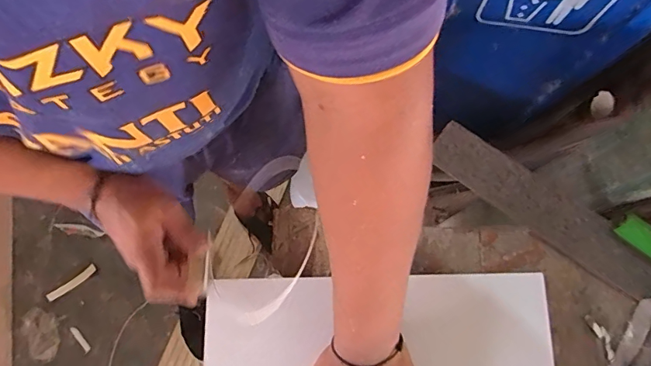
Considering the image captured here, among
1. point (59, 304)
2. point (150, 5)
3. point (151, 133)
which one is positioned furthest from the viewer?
point (59, 304)

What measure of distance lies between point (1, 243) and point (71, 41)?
4.182 feet

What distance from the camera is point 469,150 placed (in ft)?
1.565

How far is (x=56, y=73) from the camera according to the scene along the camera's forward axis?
23.2 centimetres

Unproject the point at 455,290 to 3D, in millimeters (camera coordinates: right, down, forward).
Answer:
(127, 105, 428)

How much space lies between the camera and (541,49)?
2.833 feet

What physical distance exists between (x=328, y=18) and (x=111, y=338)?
130.4cm

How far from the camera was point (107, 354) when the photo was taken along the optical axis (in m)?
1.209

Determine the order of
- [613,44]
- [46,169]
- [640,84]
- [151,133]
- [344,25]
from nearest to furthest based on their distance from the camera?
[344,25] → [151,133] → [46,169] → [613,44] → [640,84]

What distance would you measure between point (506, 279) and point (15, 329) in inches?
50.72

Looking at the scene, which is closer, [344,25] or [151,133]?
[344,25]

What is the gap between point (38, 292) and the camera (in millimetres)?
1219

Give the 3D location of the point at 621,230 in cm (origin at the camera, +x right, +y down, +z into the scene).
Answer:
(30.3, 4.9, 44.5)

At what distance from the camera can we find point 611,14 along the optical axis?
770 millimetres

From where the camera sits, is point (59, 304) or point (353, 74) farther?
point (59, 304)

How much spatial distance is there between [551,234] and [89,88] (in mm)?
430

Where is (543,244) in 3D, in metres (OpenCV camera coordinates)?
(0.225, 0.064, 0.451)

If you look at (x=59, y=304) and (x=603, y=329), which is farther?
(x=59, y=304)

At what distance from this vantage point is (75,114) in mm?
268

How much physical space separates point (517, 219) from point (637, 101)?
884 mm

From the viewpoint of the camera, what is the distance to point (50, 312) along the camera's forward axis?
3.983ft

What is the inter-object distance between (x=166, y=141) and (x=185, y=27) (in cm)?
14.3

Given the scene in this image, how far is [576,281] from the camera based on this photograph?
0.442 metres
